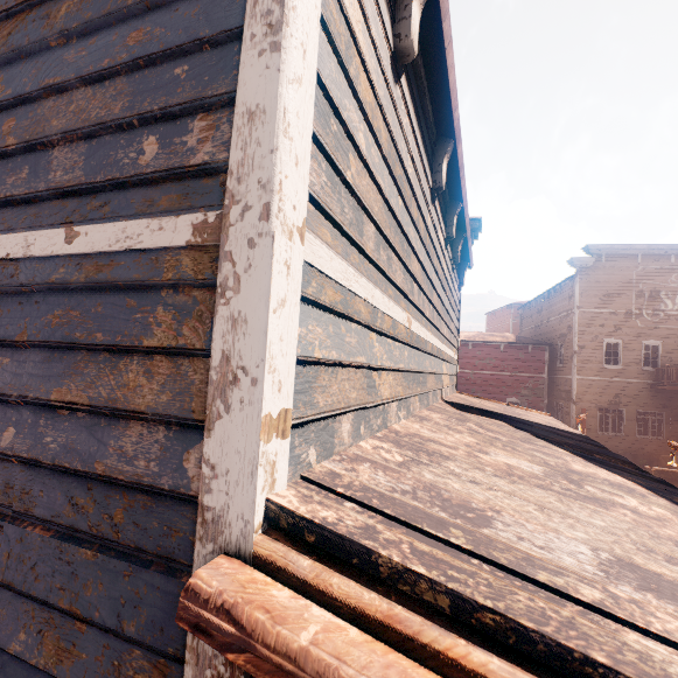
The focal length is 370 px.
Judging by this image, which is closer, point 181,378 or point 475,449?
point 181,378

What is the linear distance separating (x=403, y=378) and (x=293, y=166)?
2057mm

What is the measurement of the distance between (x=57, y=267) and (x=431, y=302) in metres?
3.47

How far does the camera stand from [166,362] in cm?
118

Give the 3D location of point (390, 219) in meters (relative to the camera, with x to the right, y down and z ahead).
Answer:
(0.32, -0.75, 2.36)

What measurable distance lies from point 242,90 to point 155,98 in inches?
14.6

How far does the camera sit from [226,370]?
1.06 meters

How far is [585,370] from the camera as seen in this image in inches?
855

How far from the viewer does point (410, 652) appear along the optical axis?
0.82m

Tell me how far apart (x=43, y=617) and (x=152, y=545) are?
1.82ft

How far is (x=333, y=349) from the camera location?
1520mm

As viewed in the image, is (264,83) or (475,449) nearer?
(264,83)

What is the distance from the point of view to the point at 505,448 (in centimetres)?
294

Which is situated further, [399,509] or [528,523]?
[528,523]

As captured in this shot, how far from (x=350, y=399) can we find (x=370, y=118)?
1.39 metres

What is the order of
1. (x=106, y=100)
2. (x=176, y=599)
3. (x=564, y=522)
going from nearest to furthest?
(x=176, y=599) → (x=106, y=100) → (x=564, y=522)

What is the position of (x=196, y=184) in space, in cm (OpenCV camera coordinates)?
(-45, -48, 119)

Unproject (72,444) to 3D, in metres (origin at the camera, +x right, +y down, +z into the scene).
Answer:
(-0.91, 0.36, 1.28)

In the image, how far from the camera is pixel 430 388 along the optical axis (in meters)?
4.29

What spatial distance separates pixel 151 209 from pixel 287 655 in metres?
1.29

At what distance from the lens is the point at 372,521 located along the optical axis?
1.10 m

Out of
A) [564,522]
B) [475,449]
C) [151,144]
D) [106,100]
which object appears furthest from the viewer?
[475,449]

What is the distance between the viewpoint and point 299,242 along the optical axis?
1175 millimetres
